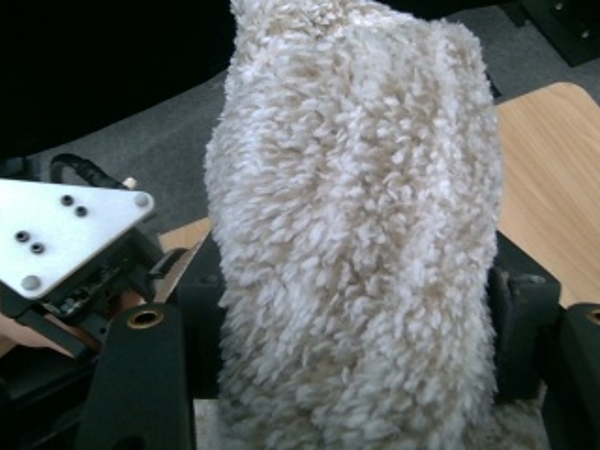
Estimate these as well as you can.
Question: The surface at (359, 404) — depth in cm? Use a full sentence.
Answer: Seen from the camera, the surface at (359, 404) lies at a depth of 6.4cm.

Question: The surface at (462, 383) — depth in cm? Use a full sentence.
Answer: Seen from the camera, the surface at (462, 383) lies at a depth of 6.6cm.

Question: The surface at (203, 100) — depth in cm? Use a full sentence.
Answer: Seen from the camera, the surface at (203, 100) lies at a depth of 139.5cm.

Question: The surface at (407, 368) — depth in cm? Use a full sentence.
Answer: Seen from the camera, the surface at (407, 368) lies at a depth of 6.5cm.

